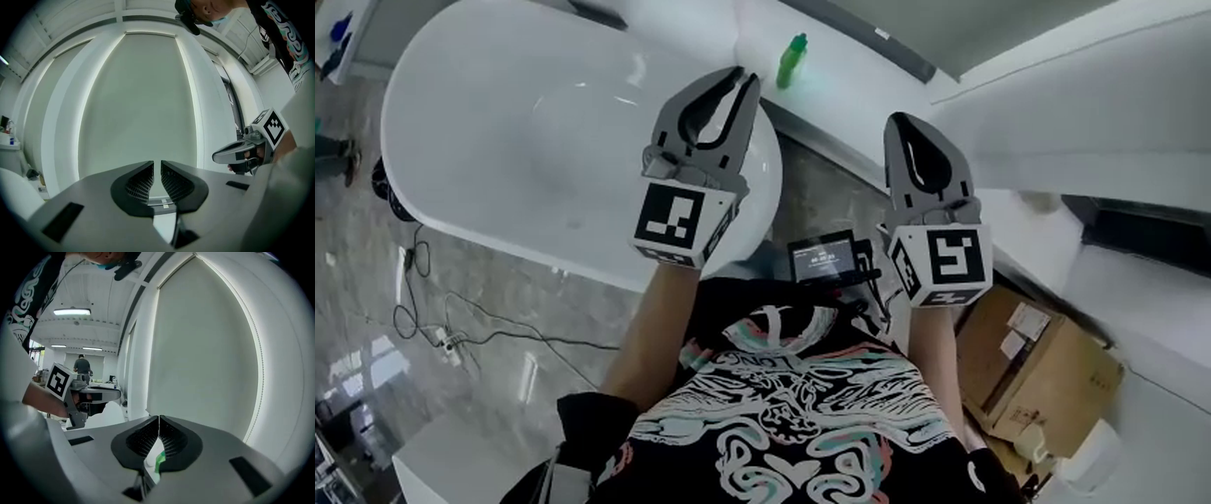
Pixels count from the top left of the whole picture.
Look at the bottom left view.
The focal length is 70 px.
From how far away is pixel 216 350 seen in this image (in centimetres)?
25.7

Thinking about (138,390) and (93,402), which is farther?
(138,390)

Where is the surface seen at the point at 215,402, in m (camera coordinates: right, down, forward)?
(0.242, 0.104, 0.252)

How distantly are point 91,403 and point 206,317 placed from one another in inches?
22.99

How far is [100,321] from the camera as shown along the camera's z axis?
2096mm

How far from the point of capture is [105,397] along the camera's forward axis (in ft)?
0.505

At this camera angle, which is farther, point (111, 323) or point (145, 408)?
point (111, 323)

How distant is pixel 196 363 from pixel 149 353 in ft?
1.902

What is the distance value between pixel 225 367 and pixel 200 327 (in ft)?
0.816

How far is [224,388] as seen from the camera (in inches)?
9.04

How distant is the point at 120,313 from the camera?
74.91 inches

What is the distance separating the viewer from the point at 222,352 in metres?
0.236

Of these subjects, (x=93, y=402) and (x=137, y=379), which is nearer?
(x=93, y=402)

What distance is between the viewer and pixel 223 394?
0.756 feet

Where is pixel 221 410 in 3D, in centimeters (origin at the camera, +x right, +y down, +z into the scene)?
(25.5, 13.6, 22.7)

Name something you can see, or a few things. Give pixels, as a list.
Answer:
- green bottle (158, 463)
- person (81, 365)

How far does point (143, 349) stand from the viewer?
2.557 ft

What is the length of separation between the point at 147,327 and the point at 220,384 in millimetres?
898
